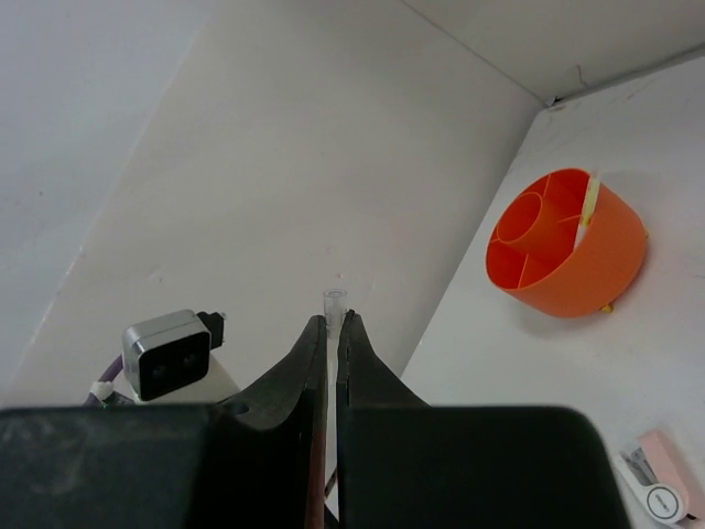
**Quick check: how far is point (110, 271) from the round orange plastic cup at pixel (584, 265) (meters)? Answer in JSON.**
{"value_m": 0.64}

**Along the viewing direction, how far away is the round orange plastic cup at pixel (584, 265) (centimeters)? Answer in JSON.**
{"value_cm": 40}

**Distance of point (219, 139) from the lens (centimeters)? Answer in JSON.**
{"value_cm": 68}

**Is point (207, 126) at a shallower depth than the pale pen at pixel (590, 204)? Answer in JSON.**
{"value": false}

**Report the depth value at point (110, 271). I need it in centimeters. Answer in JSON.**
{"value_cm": 66}

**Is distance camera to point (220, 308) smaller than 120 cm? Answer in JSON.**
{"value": true}

